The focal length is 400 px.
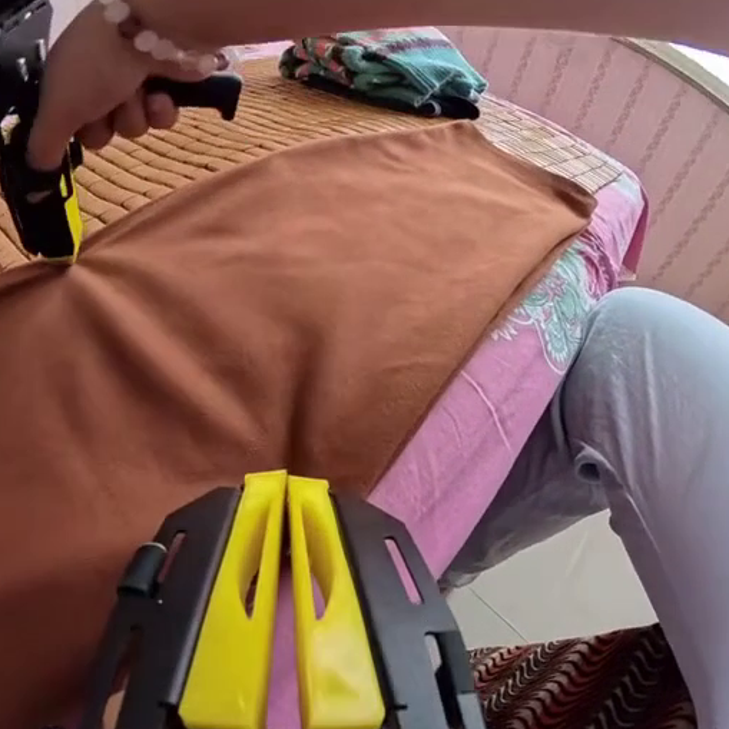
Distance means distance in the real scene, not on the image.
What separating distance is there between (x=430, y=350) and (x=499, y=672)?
16.82 inches

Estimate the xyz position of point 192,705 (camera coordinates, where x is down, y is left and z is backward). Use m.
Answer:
(0.054, 0.027, -0.045)

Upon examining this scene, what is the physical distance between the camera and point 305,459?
0.182 m

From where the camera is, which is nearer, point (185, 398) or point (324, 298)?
point (185, 398)

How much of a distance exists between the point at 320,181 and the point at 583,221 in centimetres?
31.4

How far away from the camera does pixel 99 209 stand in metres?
0.313

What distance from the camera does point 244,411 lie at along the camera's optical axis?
190mm

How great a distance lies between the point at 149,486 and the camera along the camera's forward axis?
154 millimetres

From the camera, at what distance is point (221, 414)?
18.5cm

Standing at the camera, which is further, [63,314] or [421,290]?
[421,290]

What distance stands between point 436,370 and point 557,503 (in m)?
0.275

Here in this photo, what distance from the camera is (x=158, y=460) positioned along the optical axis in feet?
0.532

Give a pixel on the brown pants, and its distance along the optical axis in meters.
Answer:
[76,447], 0.158 meters

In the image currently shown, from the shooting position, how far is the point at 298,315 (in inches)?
9.38

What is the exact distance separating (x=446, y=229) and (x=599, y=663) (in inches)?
15.95

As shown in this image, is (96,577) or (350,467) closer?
(96,577)

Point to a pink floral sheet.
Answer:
(491, 390)

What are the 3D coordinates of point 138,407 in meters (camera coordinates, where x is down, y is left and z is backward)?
(0.017, 0.110, -0.177)

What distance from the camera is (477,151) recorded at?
1.647 ft

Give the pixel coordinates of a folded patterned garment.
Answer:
[384,68]
